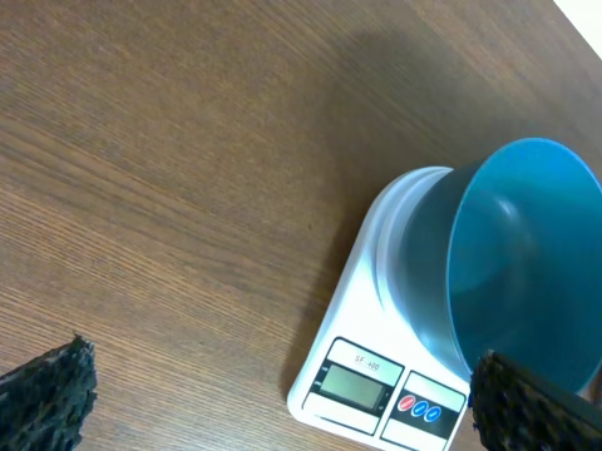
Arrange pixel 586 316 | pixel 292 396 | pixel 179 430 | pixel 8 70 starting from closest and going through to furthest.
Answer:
pixel 8 70 → pixel 179 430 → pixel 292 396 → pixel 586 316

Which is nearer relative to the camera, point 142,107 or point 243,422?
point 142,107

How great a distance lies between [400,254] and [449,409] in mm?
150

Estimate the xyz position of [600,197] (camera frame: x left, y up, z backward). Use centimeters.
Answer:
(-20.6, 1.9, -28.3)

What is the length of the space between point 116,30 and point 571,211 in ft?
1.081

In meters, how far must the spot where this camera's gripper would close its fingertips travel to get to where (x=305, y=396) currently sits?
0.193

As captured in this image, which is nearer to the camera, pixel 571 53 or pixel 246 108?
pixel 246 108

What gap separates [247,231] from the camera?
27.3 cm

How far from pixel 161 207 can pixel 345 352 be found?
0.156 meters

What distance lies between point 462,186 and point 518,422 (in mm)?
167

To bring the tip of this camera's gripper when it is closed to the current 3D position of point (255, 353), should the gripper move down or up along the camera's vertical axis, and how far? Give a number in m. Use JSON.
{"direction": "down", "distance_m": 0.052}

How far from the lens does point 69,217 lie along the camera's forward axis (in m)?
0.224

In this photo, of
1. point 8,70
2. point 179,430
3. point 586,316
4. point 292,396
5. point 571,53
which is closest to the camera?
point 8,70

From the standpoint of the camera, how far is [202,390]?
25.5 centimetres

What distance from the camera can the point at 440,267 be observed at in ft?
0.714

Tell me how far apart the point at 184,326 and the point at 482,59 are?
0.357 meters

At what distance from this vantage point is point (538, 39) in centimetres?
43.2

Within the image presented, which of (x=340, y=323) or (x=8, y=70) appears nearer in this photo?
(x=8, y=70)

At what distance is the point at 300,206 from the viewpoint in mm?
292

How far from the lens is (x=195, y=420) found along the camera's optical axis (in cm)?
25.2

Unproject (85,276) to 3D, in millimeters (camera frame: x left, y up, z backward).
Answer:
(122, -29, -227)

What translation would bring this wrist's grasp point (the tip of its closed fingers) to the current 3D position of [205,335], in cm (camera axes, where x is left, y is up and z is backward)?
(5.8, -3.6, -16.2)

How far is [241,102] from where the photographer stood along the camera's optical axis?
274 mm

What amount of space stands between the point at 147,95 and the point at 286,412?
229 millimetres

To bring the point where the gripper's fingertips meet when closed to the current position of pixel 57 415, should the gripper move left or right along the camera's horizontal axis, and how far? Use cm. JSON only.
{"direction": "left", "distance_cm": 4.5}

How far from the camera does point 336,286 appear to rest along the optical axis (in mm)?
303

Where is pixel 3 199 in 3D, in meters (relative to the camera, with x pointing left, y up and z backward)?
(0.158, 0.014, -0.210)
